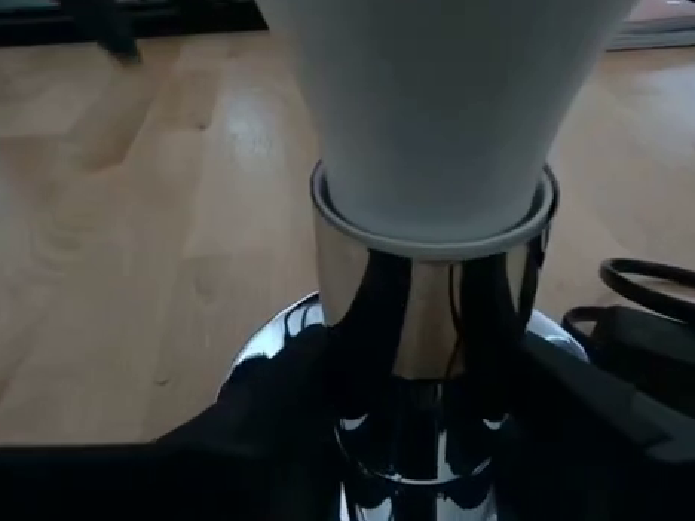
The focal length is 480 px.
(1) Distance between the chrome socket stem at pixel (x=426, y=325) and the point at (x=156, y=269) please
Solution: roughly 14.3 centimetres
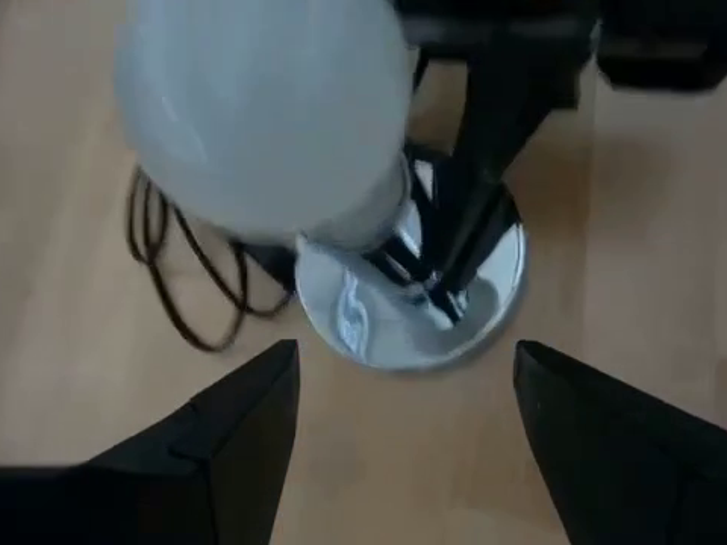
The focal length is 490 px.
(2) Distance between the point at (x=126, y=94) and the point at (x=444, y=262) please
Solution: roughly 10.3 centimetres
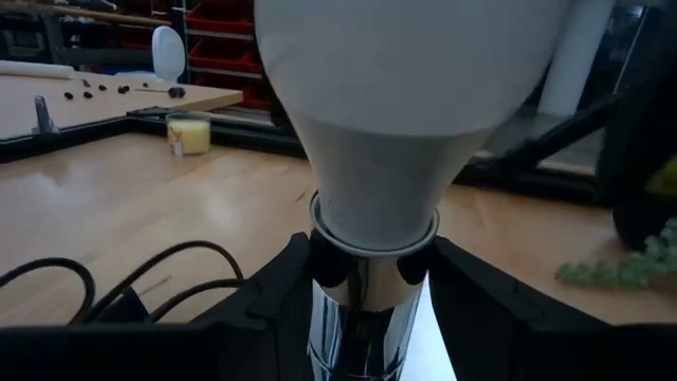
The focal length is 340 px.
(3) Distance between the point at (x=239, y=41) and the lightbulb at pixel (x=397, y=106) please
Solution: roughly 254.1 centimetres
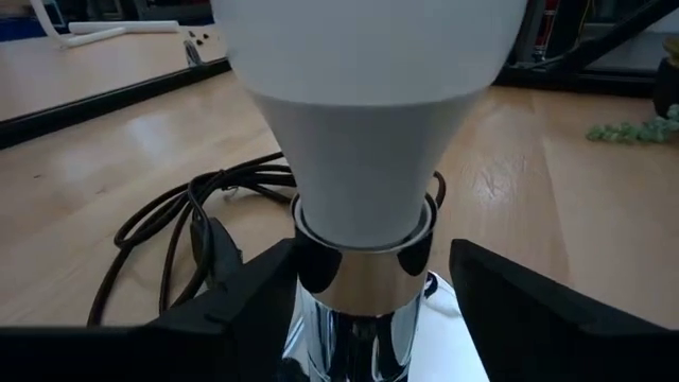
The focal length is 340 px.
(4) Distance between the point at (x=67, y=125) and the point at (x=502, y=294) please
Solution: roughly 45.0 centimetres
